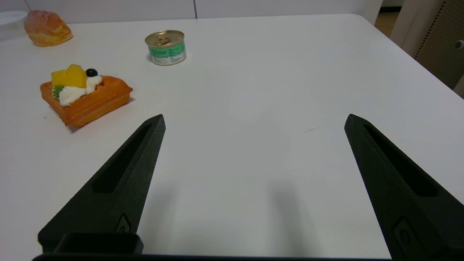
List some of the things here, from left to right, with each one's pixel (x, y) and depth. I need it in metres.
1. waffle with fruit: [79, 97]; 0.285 m
2. green tin can: [166, 48]; 0.380 m

